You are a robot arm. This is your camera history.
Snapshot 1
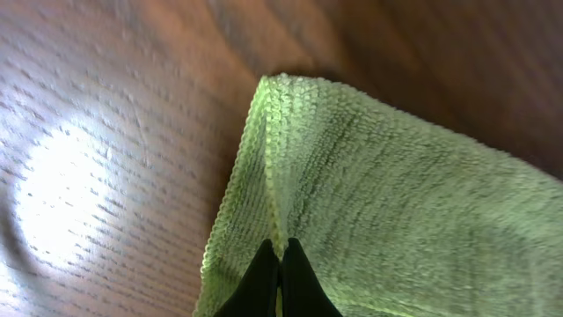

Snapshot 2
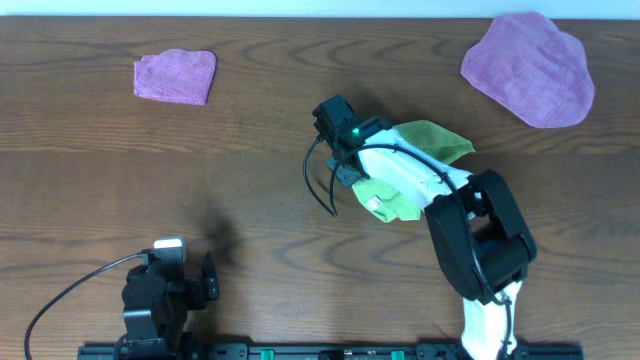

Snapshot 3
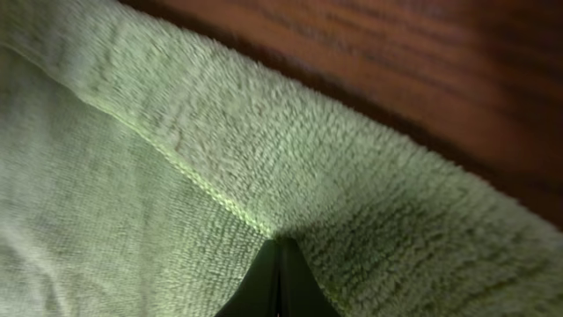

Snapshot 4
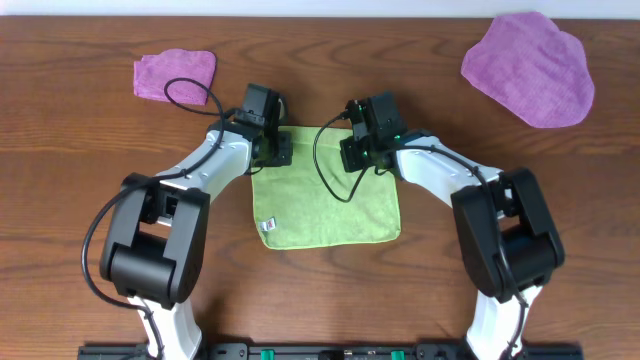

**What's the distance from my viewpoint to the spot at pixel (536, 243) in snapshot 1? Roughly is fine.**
Approx. 14 cm

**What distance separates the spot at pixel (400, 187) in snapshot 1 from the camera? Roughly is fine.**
Approx. 11 cm

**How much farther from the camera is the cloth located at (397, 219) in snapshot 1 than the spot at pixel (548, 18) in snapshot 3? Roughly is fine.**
3 cm

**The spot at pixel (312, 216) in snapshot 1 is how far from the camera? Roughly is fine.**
Approx. 11 cm

